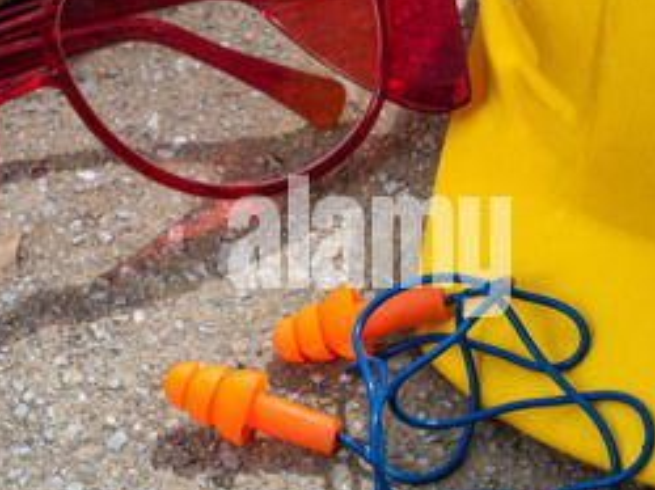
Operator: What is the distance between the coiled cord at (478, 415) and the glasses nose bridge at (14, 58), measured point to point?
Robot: 10.0 cm.
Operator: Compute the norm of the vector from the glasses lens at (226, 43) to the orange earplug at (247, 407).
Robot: 7.9 cm.
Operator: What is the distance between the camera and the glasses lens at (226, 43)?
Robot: 41.5 cm.
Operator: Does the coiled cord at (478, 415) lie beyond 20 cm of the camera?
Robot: Yep.
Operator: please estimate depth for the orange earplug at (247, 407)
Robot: 36.5 cm.
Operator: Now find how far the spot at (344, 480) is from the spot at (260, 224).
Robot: 5.6 cm.
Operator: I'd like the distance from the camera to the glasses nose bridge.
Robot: 39.1 cm.
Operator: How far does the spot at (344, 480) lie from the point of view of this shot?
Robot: 36.7 cm.
